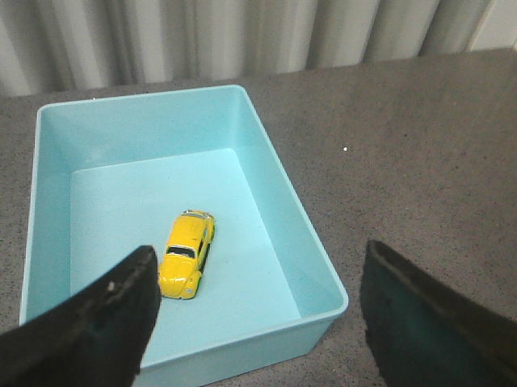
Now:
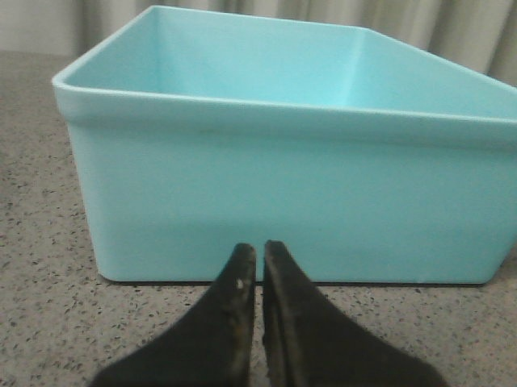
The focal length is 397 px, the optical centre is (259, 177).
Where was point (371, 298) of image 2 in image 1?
[238, 385]
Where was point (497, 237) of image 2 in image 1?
[306, 345]
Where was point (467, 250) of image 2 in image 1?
[290, 353]
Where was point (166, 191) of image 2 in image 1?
out of view
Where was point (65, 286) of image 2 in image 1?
out of view
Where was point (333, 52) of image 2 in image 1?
[217, 107]
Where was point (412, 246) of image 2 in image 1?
[256, 364]
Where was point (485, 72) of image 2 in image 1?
[368, 44]
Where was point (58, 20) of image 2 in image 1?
out of view
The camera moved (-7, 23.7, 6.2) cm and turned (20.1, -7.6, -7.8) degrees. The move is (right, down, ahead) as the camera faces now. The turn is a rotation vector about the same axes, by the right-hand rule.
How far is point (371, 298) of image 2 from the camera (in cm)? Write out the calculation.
Match in image 1: (238, 385)
Lens distortion: small
With the camera's turn undone = (238, 385) rotated by (-20.1, 7.6, 7.8) degrees = (245, 609)
Disparity in y = 609 − 298 = 311 px
Pixels from centre = 609 − 177 = 432 px
Depth = (focal length × move down − pixels from centre × move ahead) ÷ disparity = (397 × 23.7 − 432 × 6.2) ÷ 311 = (9408.9 − 2678.4) ÷ 311 = 6730.5 ÷ 311 = 21.6 cm
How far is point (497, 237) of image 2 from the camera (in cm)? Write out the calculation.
Match in image 1: (306, 345)
Lens distortion: small
With the camera's turn undone = (306, 345) rotated by (-20.1, 7.6, 7.8) degrees = (339, 566)
Disparity in y = 566 − 237 = 329 px
Pixels from centre = 566 − 177 = 389 px
Depth = (focal length × move down − pixels from centre × move ahead) ÷ disparity = (397 × 23.7 − 389 × 6.2) ÷ 329 = (9408.9 − 2411.8) ÷ 329 = 6997.1 ÷ 329 = 21.3 cm
